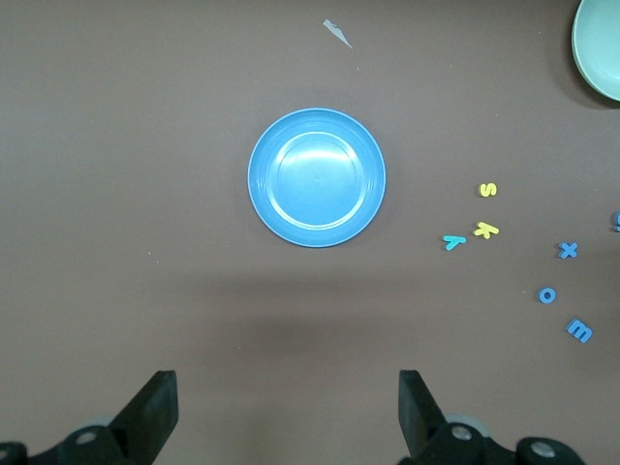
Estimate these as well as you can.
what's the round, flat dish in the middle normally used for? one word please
eating
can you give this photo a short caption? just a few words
tableware and small letters on a gray-brown surface
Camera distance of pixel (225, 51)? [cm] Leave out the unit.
54.0
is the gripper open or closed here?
the gripper is open, with its two fingers spread apart.
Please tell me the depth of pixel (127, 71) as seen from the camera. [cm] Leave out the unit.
54.1
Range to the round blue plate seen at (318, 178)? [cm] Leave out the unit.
55.4
